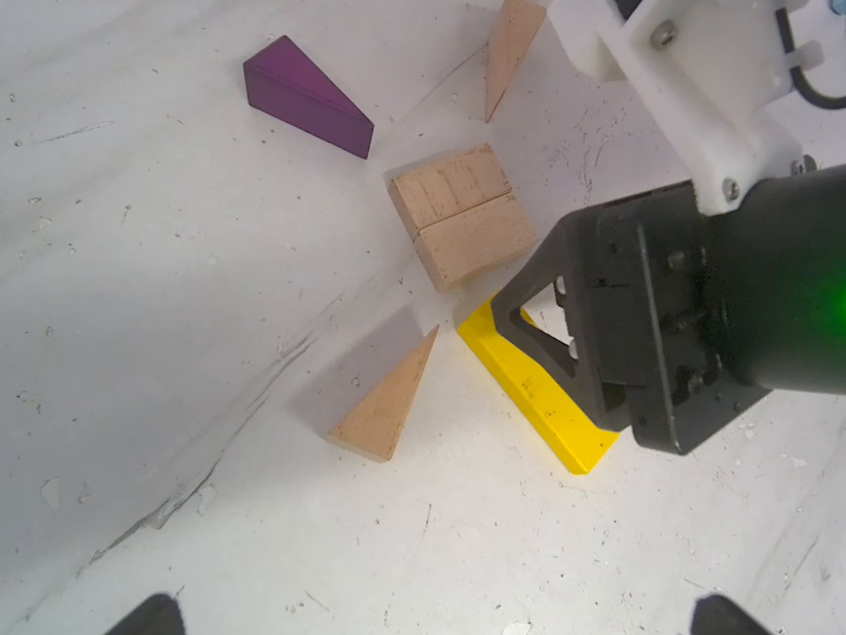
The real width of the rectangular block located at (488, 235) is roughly 0.03 metres.
